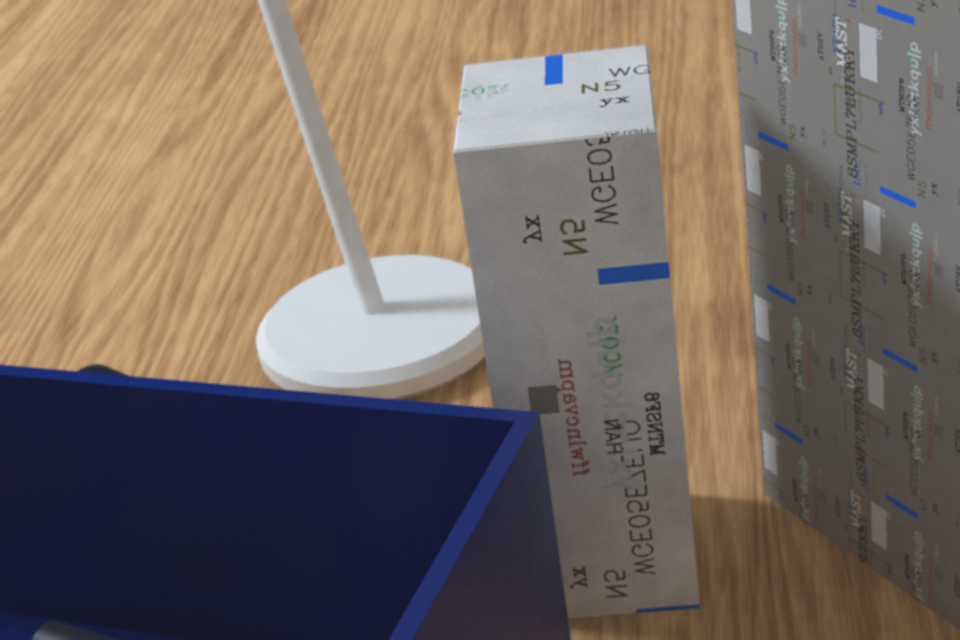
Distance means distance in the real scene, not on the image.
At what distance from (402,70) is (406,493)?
1.990 ft

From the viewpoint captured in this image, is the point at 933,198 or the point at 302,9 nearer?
the point at 933,198

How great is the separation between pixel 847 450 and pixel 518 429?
0.151 m

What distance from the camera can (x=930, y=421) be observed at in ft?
1.928

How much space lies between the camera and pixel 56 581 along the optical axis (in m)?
0.677

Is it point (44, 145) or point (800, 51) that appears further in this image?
point (44, 145)

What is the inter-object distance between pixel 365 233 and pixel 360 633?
1.177ft

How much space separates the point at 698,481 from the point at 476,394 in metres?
0.126

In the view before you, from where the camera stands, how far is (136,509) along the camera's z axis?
0.640 m

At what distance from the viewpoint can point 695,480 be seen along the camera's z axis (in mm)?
717

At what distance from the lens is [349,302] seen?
0.850m

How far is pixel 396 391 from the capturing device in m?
0.793

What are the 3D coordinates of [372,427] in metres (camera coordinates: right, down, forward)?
(-0.036, 0.036, 0.578)

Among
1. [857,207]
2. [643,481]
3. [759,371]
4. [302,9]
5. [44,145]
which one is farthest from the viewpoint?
[302,9]

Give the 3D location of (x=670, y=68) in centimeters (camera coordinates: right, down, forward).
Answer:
(12.0, -15.9, 109.4)

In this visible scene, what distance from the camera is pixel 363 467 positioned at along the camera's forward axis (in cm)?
58.9

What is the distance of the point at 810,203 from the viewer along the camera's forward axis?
0.601 m
